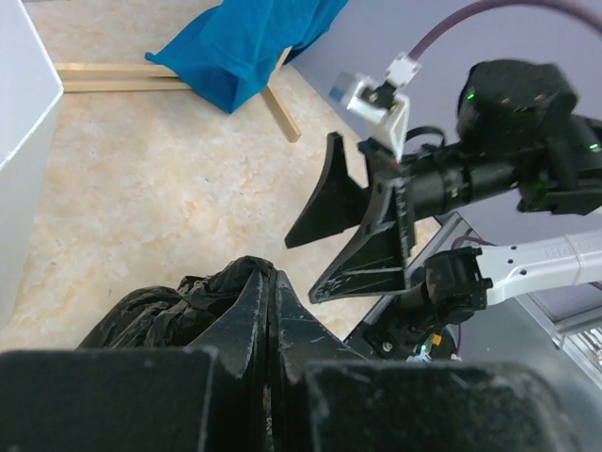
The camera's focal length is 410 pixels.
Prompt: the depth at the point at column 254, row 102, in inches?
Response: 29.2

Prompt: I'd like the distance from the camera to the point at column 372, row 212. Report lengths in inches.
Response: 12.0

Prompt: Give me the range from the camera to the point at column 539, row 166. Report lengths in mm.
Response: 339

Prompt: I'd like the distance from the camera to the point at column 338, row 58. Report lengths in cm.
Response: 86.6

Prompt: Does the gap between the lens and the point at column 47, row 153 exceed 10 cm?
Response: Yep.

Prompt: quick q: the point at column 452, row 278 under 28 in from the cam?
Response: Yep.

